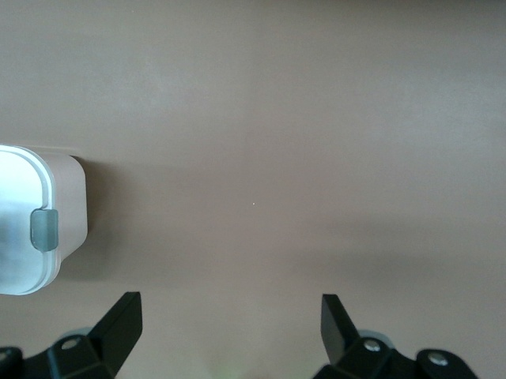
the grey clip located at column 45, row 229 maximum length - 7 cm.
